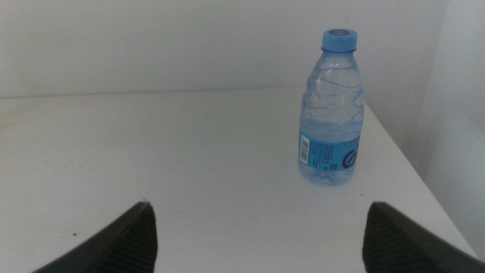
In a top-to-bottom list of what's in the photo, would the blue cap near column 339, row 42 be placed ahead of the bottle near column 332, row 102? Answer: Yes.
A tally swapped the sizes of the two items. Which item, the bottle near column 332, row 102 or the blue cap near column 339, row 42, did it record as the small one? Answer: The bottle.
